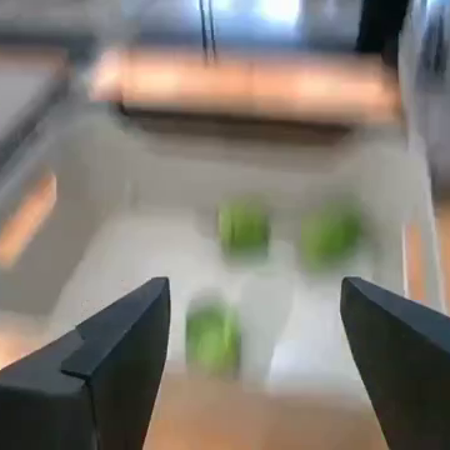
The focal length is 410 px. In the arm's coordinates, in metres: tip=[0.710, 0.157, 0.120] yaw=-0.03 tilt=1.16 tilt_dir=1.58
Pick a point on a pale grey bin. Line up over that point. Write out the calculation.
Pale grey bin: at (9, 231)
Going straight down, the gripper lands at: (266, 439)
Gap right in the image ≈ -0.118 m
Gap up in the image ≈ 0.074 m
Image right, in the arm's axes = (cos(yaw), sin(yaw)) = (cos(-0.03), sin(-0.03)) = (1.000, -0.030)
Image up, in the arm's axes = (-sin(yaw), cos(yaw)) = (0.030, 1.000)
Move = gap right · image right + gap up · image up = -0.118 · (1.000, -0.030) + 0.074 · (0.030, 1.000) = (-0.116, 0.078) m
Goal = tip + move = (0.710, 0.157) + (-0.116, 0.078) = (0.594, 0.235) m
Length of the move = √((-0.116)² + 0.078²) = 0.140 m
Lined up before the move (within 0.02 m)? 0.140 ≥ 0.02, so no
